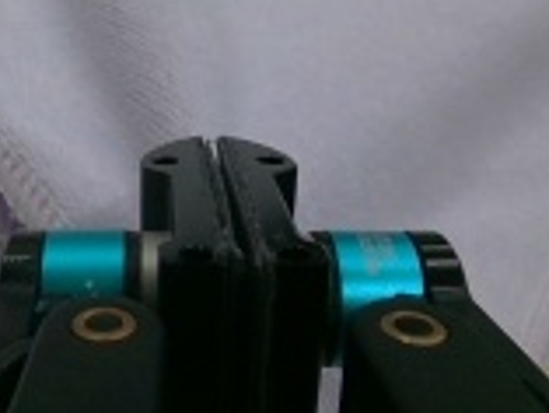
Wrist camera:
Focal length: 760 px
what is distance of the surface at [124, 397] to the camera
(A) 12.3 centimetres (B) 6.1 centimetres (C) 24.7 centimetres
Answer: B
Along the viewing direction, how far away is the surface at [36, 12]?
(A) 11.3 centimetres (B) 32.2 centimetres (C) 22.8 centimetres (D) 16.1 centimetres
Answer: D
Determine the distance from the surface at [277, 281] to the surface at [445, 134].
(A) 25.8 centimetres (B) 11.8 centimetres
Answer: B
